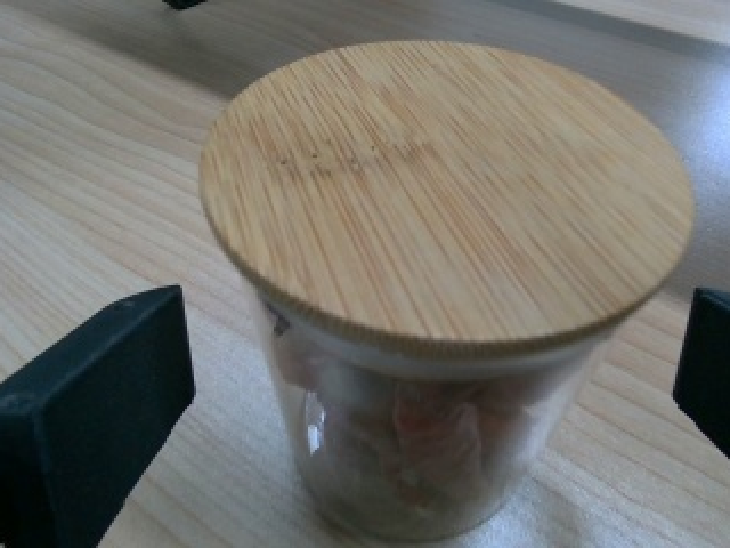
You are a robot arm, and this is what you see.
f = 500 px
<question>Estimate how far from the lens the jar at (441, 284) is. Give it in m. Round it.</question>
<answer>0.06 m</answer>
<question>How far is the spot at (158, 176) from me, looking through this camera? Give it in m. Round it.</question>
<answer>0.21 m</answer>
<question>depth check: the spot at (669, 87) beyond the spot at (108, 26)? (yes/no)</question>
<answer>no</answer>
<question>Distance to the spot at (655, 492) exceeds distance to the spot at (407, 418) by how much? Give it in m. Round it.</question>
<answer>0.05 m</answer>
